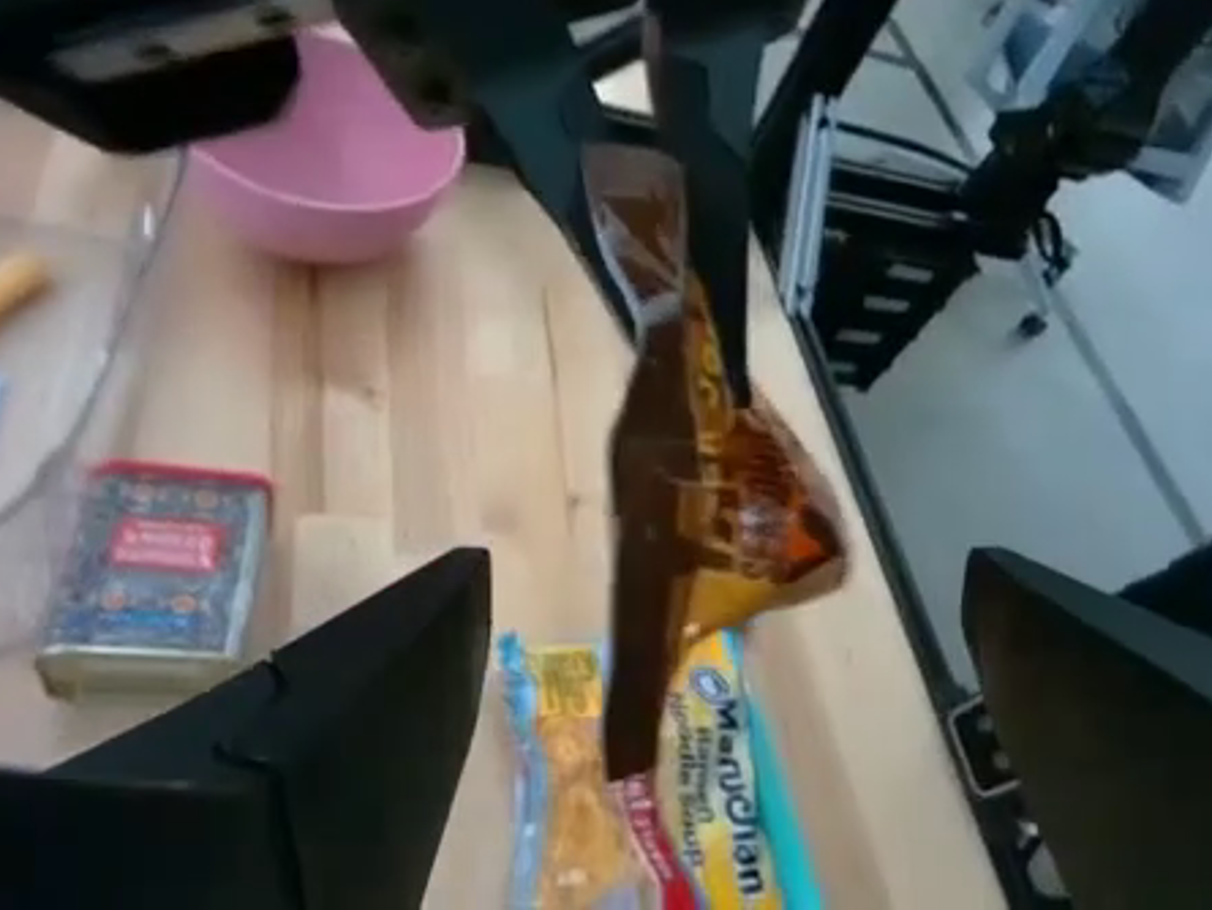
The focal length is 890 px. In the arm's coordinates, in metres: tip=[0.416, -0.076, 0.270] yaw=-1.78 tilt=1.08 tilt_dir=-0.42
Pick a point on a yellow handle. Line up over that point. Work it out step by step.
Yellow handle: pixel (12, 279)
Going straight down, the gripper lands: below the picture
Gap right in the picture ≈ -0.230 m
Gap up in the picture ≈ 0.261 m
Picture right, in the arm's axes = (cos(yaw), sin(yaw)) = (cos(-1.78), sin(-1.78)) = (-0.208, -0.978)
Picture up, in the arm's axes = (-sin(yaw), cos(yaw)) = (0.978, -0.208)
Move = gap right × picture right + gap up × picture up = -0.230 × (-0.208, -0.978) + 0.261 × (0.978, -0.208) = (0.303, 0.171) m
Target = tip + move = (0.416, -0.076) + (0.303, 0.171) = (0.719, 0.095) m
Distance to move = √(0.303² + 0.171²) = 0.348 m
Lined up before moving (within 0.02 m)? 0.348 ≥ 0.02, so no
